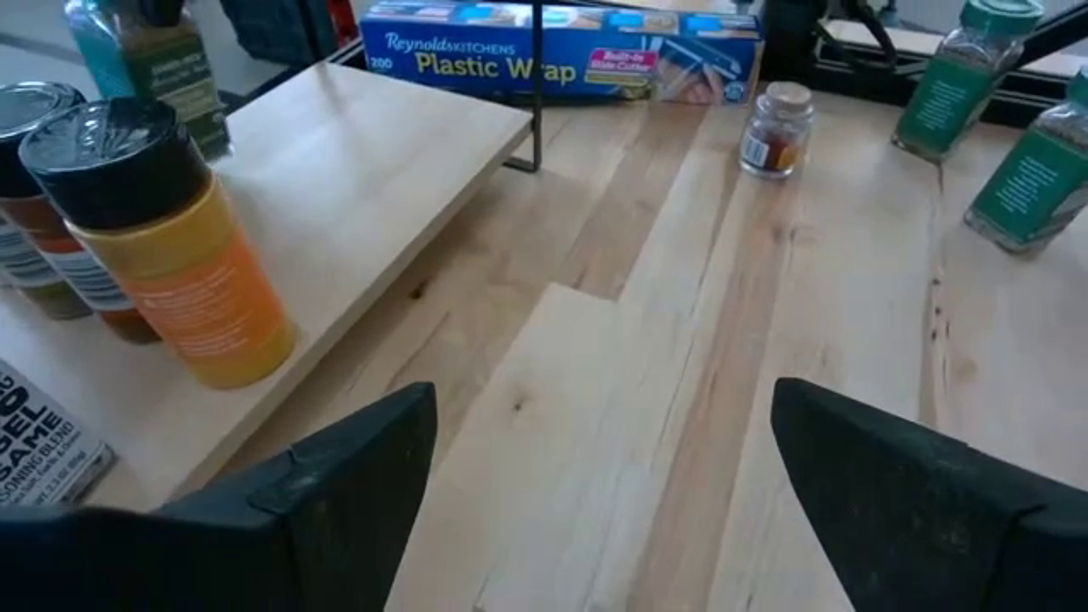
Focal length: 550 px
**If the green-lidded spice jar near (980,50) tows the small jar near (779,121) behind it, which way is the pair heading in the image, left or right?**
right

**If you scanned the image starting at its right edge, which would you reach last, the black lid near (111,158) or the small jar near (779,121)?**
the black lid

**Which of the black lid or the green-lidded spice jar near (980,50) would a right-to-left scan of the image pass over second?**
the black lid

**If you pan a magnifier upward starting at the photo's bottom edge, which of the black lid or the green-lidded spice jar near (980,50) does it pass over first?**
the black lid

